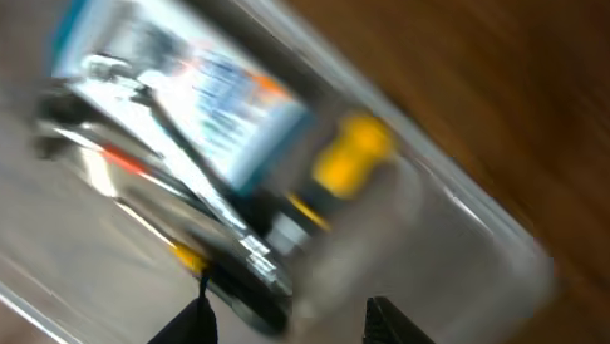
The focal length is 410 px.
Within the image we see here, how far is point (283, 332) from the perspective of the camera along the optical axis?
0.945 feet

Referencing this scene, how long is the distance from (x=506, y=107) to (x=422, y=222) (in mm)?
85

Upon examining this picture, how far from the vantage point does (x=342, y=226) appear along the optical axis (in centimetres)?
26.9

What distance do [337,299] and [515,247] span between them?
0.121 m

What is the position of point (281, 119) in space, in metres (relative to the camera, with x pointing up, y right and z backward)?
(0.029, -0.013, -0.230)

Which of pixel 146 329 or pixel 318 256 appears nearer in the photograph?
pixel 318 256

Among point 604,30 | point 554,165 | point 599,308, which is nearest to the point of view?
point 604,30

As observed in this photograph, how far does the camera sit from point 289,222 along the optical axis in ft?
0.888

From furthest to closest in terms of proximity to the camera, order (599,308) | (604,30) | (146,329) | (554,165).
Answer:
(146,329) → (599,308) → (554,165) → (604,30)

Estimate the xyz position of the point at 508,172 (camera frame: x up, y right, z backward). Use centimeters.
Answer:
(-0.1, 12.3, -25.1)

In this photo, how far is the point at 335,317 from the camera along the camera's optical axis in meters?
0.290

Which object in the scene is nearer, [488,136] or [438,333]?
[488,136]

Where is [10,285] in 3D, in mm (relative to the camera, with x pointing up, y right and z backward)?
(-89, -230, -304)

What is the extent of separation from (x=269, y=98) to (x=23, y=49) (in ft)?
0.543

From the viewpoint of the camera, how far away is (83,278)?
29.7 cm

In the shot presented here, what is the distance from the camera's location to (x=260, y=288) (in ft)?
0.937

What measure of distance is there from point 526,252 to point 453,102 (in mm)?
111

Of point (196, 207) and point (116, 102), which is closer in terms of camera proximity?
point (116, 102)

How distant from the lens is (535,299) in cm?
27.5

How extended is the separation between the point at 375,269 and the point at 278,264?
0.067 metres

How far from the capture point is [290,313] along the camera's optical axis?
0.956ft

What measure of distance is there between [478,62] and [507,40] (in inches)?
0.71

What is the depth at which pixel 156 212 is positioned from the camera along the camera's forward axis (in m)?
0.276
